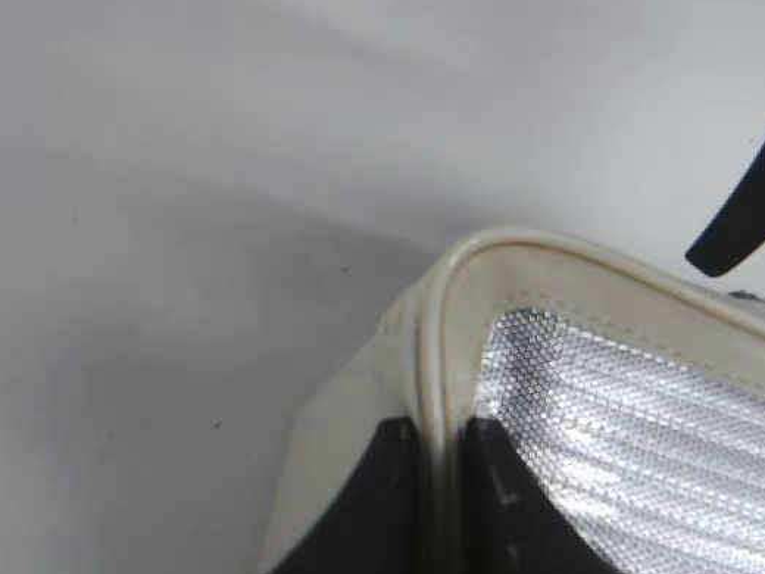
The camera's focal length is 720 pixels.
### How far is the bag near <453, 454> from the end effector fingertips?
Something like 11 millimeters.

